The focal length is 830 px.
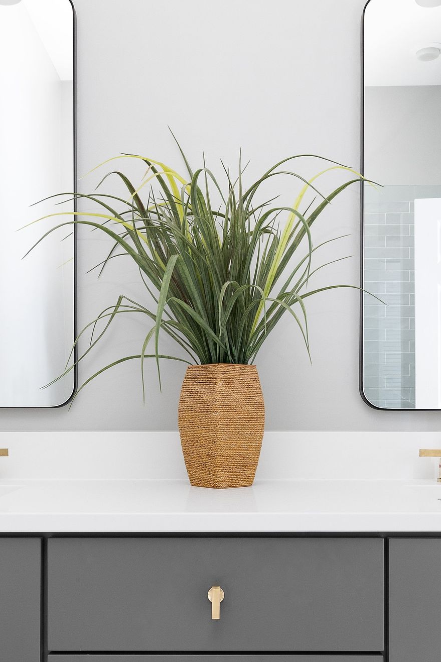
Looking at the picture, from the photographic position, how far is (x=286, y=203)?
172 centimetres

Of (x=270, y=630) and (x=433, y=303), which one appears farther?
(x=433, y=303)

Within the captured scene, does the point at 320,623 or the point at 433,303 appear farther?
the point at 433,303

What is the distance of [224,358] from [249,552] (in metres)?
0.46

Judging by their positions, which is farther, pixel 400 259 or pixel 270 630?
pixel 400 259

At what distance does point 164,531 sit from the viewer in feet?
3.79

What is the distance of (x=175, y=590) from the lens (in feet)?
3.79

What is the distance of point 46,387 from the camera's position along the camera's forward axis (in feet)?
5.46

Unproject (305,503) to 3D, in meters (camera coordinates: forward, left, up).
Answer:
(1.28, -0.13, -0.27)

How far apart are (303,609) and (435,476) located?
0.59m

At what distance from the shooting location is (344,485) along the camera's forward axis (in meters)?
1.59

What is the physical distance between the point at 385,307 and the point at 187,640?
2.68ft

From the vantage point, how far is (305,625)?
1.15 meters

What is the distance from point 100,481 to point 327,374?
19.9 inches

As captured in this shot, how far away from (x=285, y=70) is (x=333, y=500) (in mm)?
891

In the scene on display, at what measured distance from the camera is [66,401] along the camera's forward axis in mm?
1669

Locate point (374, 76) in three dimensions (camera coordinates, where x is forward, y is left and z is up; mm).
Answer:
(1716, -307, 504)

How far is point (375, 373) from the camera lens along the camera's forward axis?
1.67 meters

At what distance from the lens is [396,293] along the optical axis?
5.52ft

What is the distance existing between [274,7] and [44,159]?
0.55 metres

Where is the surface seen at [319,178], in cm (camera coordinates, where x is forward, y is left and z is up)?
(171, -20, 30)
